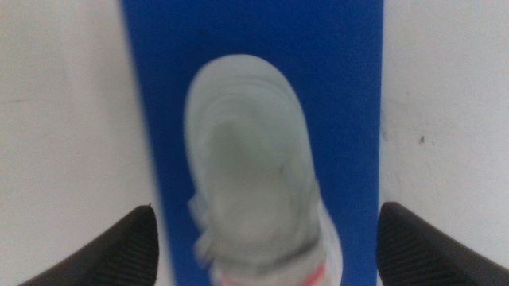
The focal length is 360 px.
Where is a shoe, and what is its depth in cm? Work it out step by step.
Position in the image: (267, 245)
Opposite edges: (195, 184), (312, 166)
Span in pixels = sqrt((312 - 195)**2 + (184 - 166)**2) = 118 px
True span ~ 5.4 cm
Depth = focal length * true span / span in pixels = 360 * 5.4 / 118 = 16.5 cm
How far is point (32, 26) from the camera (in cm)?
15.4
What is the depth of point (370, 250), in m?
0.173
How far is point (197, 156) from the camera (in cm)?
15.7
